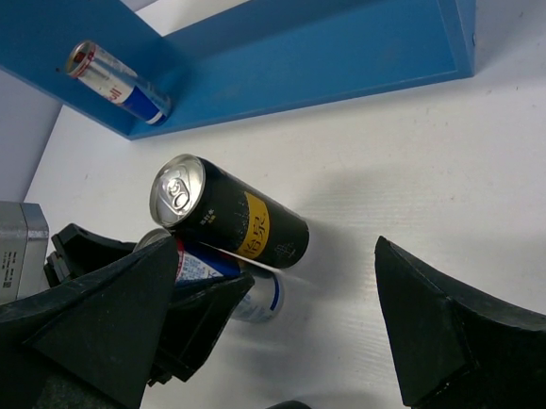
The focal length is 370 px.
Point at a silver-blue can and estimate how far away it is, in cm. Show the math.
Position in the image: (90, 64)
Opposite edges: (108, 100), (130, 68)
Apparent size = sqrt((130 - 108)^2 + (100 - 68)^2) = 39 px
True size ≈ 5.3 cm
Distance = focal length * true size / apparent size = 370 * 5.3 / 39 = 50.3 cm
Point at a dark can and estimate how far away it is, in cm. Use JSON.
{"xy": [199, 203], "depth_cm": 24.2}
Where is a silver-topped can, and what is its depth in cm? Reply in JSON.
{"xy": [201, 262], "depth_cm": 25.9}
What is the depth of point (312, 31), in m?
0.444
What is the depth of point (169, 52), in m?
0.616
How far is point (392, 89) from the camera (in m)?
0.365
